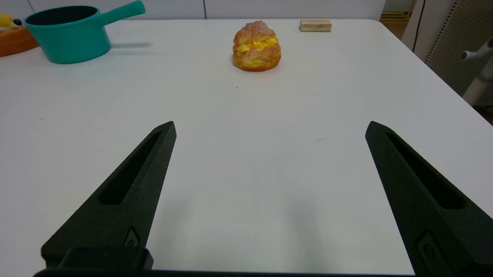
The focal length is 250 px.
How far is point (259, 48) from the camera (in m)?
0.358
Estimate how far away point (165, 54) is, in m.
0.431
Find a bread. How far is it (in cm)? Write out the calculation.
Pixel: (257, 47)
Edges: (233, 45), (279, 45)
Span in the image = 279 − 233 = 46 px
True span ≈ 6.8 cm
Depth = focal length × true span ÷ span in the image = 250 × 6.8 ÷ 46 = 37.0 cm
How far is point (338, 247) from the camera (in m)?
0.189
